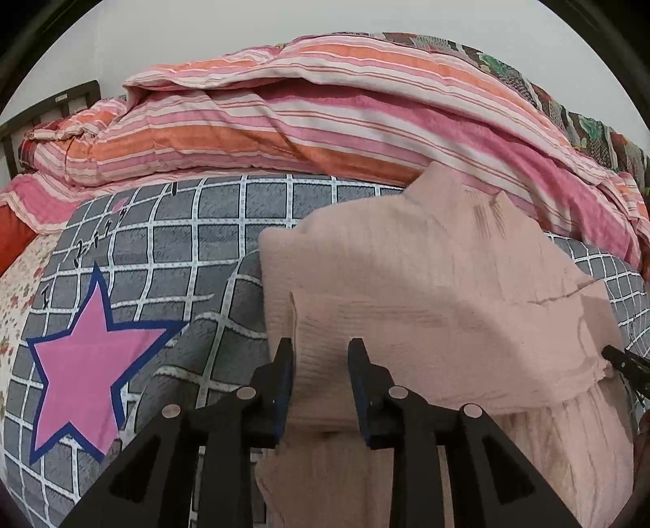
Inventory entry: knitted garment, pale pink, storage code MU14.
If I'm looking through this camera, how far away is the pale pink ribbed knit garment at (427, 293)? No need to be exact. Tell me briefly.
Close to 0.16 m.
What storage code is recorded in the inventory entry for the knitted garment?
The recorded storage code is MU14.
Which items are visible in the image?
Pale pink garment, grey checked cover, striped fabric, black gripper jaws
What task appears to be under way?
Folding or handling a garment
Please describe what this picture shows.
A black two-jawed gripper is held over a pale pink garment lying on a grey checked cover with a star on it, with a striped fabric bunched up behind.
